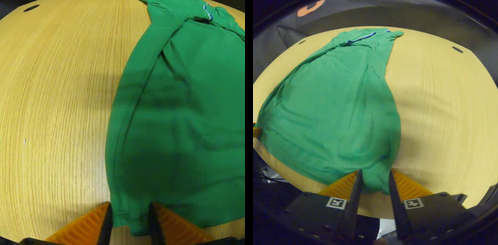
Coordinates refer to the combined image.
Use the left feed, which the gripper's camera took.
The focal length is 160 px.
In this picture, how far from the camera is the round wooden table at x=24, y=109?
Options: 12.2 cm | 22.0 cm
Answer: 22.0 cm
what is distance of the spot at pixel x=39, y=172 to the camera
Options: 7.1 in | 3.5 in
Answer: 7.1 in
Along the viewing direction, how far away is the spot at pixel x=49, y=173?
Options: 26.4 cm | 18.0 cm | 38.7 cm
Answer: 18.0 cm
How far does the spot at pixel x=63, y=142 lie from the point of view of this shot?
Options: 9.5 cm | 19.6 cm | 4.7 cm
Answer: 19.6 cm
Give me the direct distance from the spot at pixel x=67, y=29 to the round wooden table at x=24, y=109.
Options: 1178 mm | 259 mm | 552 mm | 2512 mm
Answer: 259 mm
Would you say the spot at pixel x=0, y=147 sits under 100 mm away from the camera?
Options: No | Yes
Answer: No
